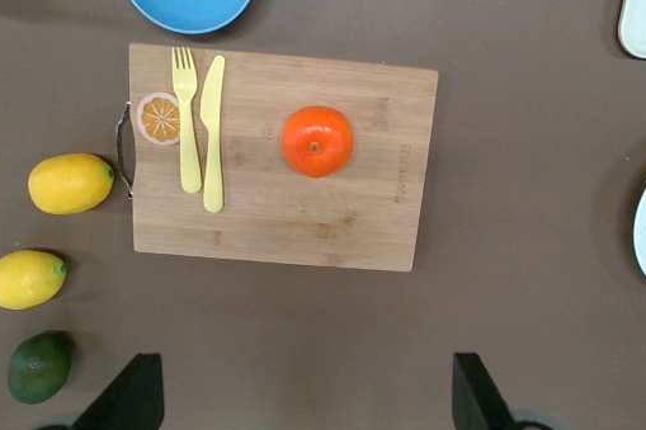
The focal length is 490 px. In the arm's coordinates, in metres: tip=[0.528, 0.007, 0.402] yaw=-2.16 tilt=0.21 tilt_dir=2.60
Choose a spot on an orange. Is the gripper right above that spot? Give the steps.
Orange: at (317, 133)
Where the gripper would land: (325, 140)
Offset right in the image ≈ -0.007 m
Offset up in the image ≈ 0.007 m
Image right, in the arm's axes = (cos(yaw), sin(yaw)) = (cos(-2.16), sin(-2.16)) = (-0.556, -0.831)
Image up, in the arm's axes = (-sin(yaw), cos(yaw)) = (0.831, -0.556)
Move = offset right * image right + offset up * image up = -0.007 * (-0.556, -0.831) + 0.007 * (0.831, -0.556) = (0.010, 0.002) m
Target = tip + move = (0.528, 0.007) + (0.010, 0.002) = (0.538, 0.009) m
Distance to move = sqrt(0.010^2 + 0.002^2) = 0.010 m
Lined up (within 0.02 m)? 0.010 < 0.02, so yes
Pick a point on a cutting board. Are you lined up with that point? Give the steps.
Cutting board: at (352, 217)
Where the gripper would land: (325, 140)
Offset right in the image ≈ 0.027 m
Offset up in the image ≈ -0.105 m
Image right, in the arm's axes = (cos(yaw), sin(yaw)) = (cos(-2.16), sin(-2.16)) = (-0.556, -0.831)
Image up, in the arm's axes = (-sin(yaw), cos(yaw)) = (0.831, -0.556)
Move = offset right * image right + offset up * image up = 0.027 * (-0.556, -0.831) + (-0.105) * (0.831, -0.556) = (-0.102, 0.036) m
Target = tip + move = (0.528, 0.007) + (-0.102, 0.036) = (0.426, 0.043) m
Distance to move = sqrt((-0.102)^2 + 0.036^2) = 0.108 m
Lined up (within 0.02 m)? 0.108 >= 0.02, so no
